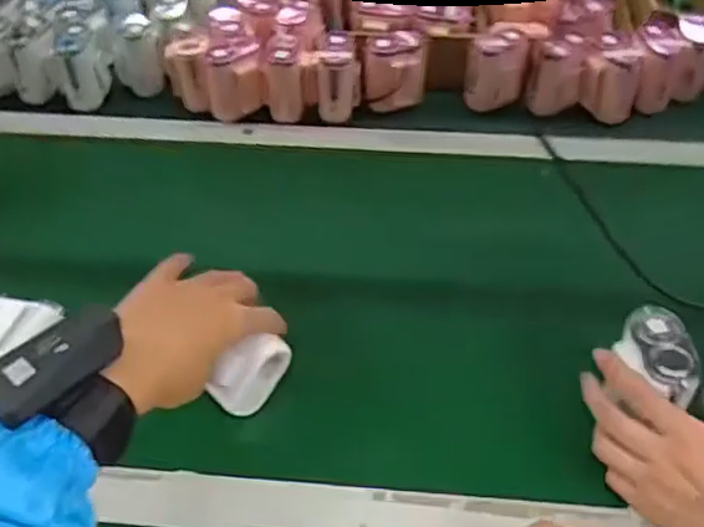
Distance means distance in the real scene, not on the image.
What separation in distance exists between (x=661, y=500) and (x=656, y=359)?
0.09 meters

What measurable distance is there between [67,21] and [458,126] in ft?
1.63

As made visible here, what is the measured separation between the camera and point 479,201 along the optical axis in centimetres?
71.2

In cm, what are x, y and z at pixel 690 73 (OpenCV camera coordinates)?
(39.4, -22.1, 83.4)

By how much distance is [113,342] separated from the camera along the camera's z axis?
37.3cm

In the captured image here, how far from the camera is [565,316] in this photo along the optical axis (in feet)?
2.13

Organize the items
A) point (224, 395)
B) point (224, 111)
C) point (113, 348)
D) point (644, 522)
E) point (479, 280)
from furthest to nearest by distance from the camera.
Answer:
point (224, 111) > point (479, 280) > point (224, 395) > point (644, 522) > point (113, 348)

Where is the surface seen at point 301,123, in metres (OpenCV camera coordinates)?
(-0.060, -0.167, 0.857)

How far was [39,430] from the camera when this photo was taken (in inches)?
13.85

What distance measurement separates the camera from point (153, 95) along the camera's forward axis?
89.5 centimetres

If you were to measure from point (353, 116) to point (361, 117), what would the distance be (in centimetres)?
1.0

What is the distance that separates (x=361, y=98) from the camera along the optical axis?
2.834 feet

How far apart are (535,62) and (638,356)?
436 mm

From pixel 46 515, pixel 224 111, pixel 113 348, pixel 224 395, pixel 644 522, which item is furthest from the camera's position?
pixel 224 111

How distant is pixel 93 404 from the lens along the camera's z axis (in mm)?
379

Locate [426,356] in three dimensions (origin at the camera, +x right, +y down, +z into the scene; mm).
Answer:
(71, 89, 685)

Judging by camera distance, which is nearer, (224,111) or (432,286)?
(432,286)

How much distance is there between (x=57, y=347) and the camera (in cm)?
34.7

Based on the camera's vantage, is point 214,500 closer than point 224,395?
Yes

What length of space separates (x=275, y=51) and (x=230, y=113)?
90 mm

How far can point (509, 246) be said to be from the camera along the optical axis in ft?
2.26

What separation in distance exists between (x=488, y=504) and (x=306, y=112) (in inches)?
20.63
